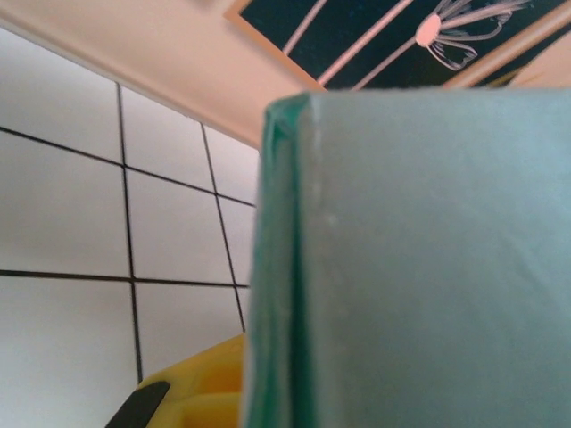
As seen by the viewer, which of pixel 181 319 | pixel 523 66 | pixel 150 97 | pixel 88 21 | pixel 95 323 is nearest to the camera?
pixel 95 323

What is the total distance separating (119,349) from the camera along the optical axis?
220 mm

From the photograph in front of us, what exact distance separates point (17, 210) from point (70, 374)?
103mm

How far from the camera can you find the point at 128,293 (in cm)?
24.2

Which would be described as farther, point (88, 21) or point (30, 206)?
point (88, 21)

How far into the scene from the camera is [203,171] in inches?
14.54

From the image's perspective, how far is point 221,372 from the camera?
0.238ft

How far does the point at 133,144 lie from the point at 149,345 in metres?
0.174

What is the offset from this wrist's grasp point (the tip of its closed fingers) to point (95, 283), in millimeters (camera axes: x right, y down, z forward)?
(-124, 10, 135)

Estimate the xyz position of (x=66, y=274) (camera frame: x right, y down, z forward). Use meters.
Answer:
(-0.135, 0.036, 0.218)

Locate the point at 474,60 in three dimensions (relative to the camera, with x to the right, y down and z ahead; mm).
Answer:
(266, -218, 489)

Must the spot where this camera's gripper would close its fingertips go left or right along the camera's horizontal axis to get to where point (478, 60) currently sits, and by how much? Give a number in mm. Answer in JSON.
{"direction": "right", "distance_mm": 272}

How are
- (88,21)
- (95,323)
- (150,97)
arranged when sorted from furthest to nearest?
(150,97) > (88,21) > (95,323)

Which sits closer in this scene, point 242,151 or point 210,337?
point 210,337

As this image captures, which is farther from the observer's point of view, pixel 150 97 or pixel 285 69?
pixel 285 69

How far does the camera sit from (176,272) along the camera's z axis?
282 mm

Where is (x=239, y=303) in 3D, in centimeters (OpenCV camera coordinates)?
(-4.0, 7.9, 31.9)

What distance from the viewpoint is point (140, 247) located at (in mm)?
268

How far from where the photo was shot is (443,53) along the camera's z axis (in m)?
0.464

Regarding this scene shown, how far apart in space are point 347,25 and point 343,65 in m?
0.054

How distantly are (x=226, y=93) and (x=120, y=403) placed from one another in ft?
1.109

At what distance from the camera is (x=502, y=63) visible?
51.1cm

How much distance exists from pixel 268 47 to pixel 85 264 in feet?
0.954

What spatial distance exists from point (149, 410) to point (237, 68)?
0.396 m

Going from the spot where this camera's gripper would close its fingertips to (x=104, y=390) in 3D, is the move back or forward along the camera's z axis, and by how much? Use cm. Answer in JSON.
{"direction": "forward", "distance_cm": 11.0}

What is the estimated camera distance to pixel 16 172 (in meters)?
0.223

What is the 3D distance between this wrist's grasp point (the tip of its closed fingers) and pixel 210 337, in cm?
20.2
